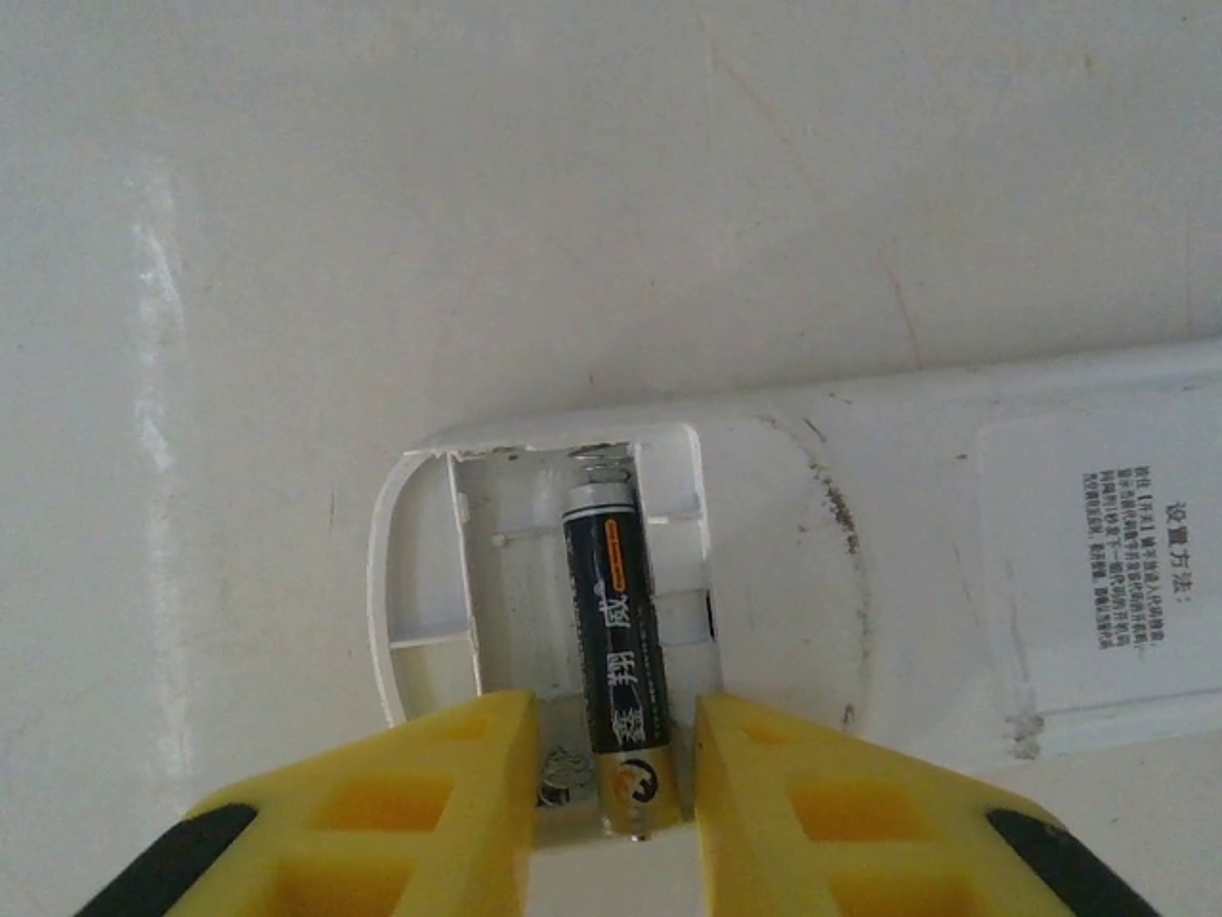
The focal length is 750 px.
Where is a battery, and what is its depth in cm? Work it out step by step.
Location: (604, 535)
Edges: (599, 479), (643, 838)
Apparent size = √((643 − 599)² + (838 − 479)²) = 362 px
Actual size ≈ 4.5 cm
Distance = focal length × actual size / apparent size = 750 × 4.5 / 362 = 9.3 cm
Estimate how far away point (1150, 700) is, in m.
0.101
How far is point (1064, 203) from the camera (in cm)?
11.3
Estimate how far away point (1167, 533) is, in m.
0.099
